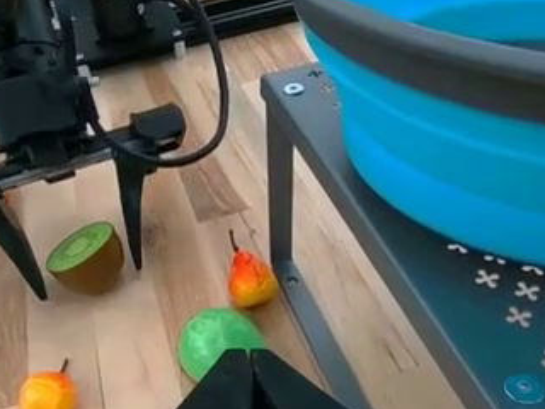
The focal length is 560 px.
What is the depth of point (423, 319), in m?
0.166
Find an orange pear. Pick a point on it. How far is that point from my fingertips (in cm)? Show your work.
Where the fingertips would meet: at (252, 373), depth ~ 10.9 cm
Orange pear: at (247, 278), depth ~ 34.0 cm
Forward = object depth - fingertip depth = 34.0 - 10.9 = 23.1 cm
Right of the fingertips ~ 2.0 cm
Down from the fingertips ~ -1.8 cm
Straight-line distance = sqrt(forward**2 + right**2 + down**2) = sqrt(23.1**2 + 2.0**2 + (-1.8)**2) = 23.3 cm
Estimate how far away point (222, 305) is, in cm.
35.9
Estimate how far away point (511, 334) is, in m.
0.153
